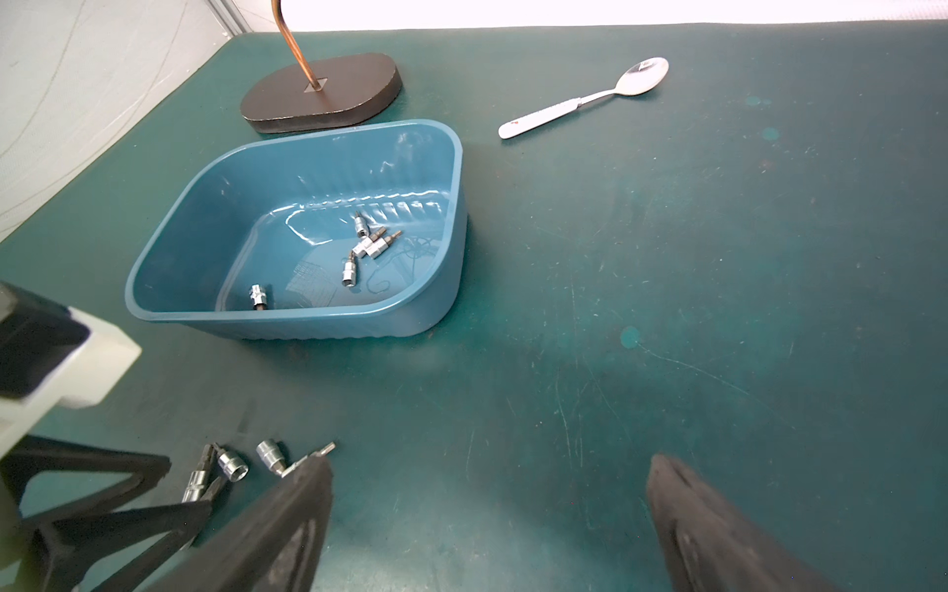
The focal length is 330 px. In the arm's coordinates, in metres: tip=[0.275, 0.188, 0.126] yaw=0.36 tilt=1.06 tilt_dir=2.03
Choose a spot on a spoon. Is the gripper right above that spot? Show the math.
Spoon: pixel (643, 77)
Spot straight below the gripper: (523, 507)
Gap right in the image: about 0.154 m
Gap up in the image: about 0.365 m
Image right, in the arm's axes = (cos(yaw), sin(yaw)) = (cos(0.36), sin(0.36)) = (0.936, 0.352)
Image up, in the arm's axes = (-sin(yaw), cos(yaw)) = (-0.352, 0.936)
Move = gap right * image right + gap up * image up = 0.154 * (0.936, 0.352) + 0.365 * (-0.352, 0.936) = (0.016, 0.396) m
New position = tip + move = (0.275, 0.188) + (0.016, 0.396) = (0.291, 0.584) m
Length of the move = sqrt(0.016^2 + 0.396^2) = 0.396 m
Lined up (within 0.02 m)? 0.396 >= 0.02, so no
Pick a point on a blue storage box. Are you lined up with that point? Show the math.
Blue storage box: pixel (258, 223)
Spot straight below the gripper: (523, 507)
Gap right in the image: about -0.254 m
Gap up in the image: about 0.231 m
Image right, in the arm's axes = (cos(yaw), sin(yaw)) = (cos(0.36), sin(0.36)) = (0.936, 0.352)
Image up, in the arm's axes = (-sin(yaw), cos(yaw)) = (-0.352, 0.936)
Move = gap right * image right + gap up * image up = -0.254 * (0.936, 0.352) + 0.231 * (-0.352, 0.936) = (-0.319, 0.127) m
New position = tip + move = (0.275, 0.188) + (-0.319, 0.127) = (-0.044, 0.315) m
Length of the move = sqrt((-0.319)^2 + 0.127^2) = 0.343 m
Lined up (within 0.02 m)? 0.343 >= 0.02, so no
